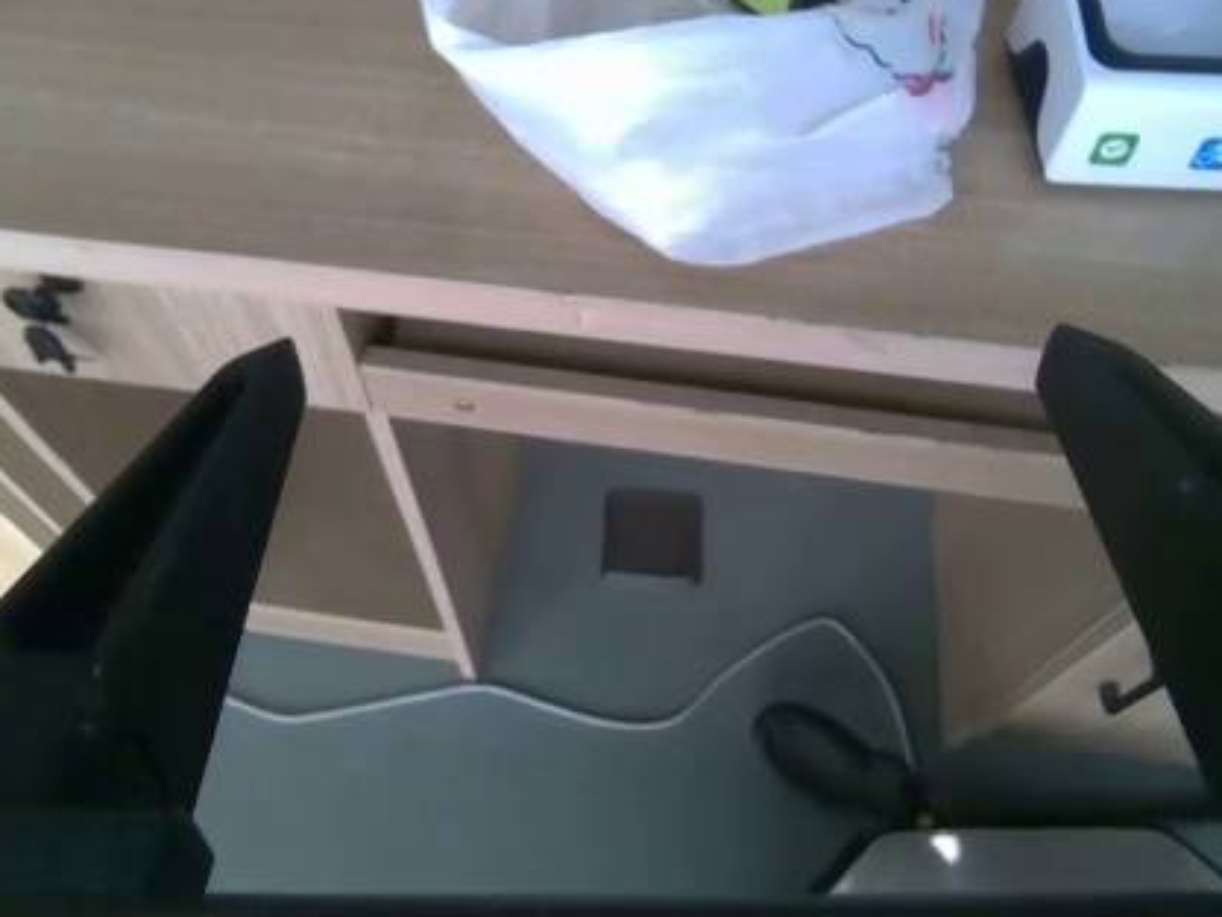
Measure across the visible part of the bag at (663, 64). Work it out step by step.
Actual span ≈ 23.3 cm
Opposite edges: (446, 64), (974, 64)
Span in pixels = 974 - 446 = 528 px
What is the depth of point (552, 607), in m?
1.080
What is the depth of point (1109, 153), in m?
0.436
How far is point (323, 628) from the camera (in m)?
1.003
